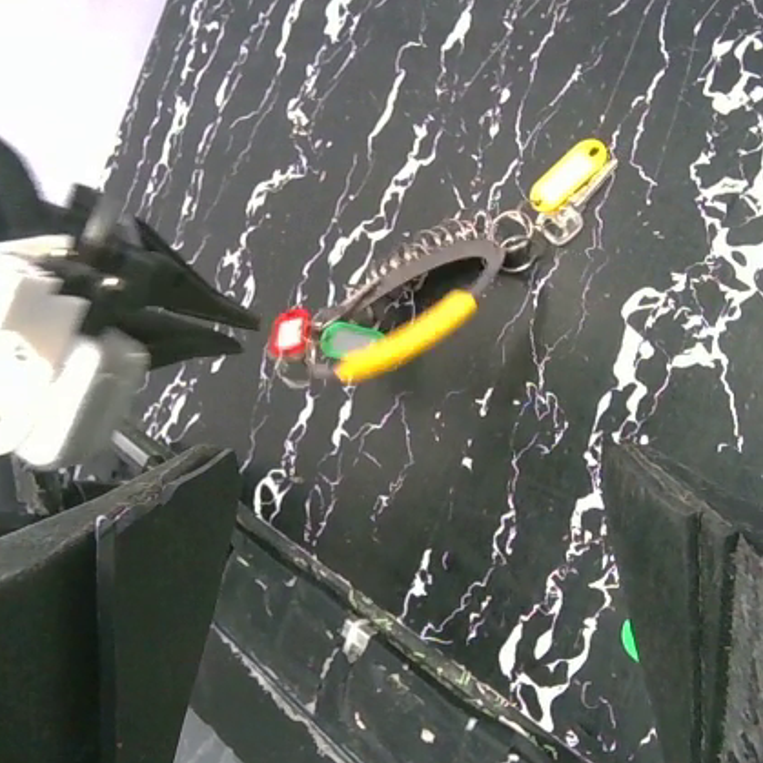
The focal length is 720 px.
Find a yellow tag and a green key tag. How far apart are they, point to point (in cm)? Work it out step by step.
Yellow tag: at (574, 170), depth: about 38.1 cm
Green key tag: at (345, 337), depth: about 41.1 cm
Gap in the image plane: about 15.4 cm
Depth gap = 41.1 - 38.1 = 3.0 cm
Total distance = sqrt(gap in the image plane^2 + depth gap^2) = sqrt(15.4^2 + 3.0^2) = 15.7 cm
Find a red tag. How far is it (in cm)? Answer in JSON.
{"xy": [286, 337], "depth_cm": 41.9}
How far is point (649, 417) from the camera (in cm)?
33.8
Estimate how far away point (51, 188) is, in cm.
70.1
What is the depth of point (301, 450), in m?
0.464
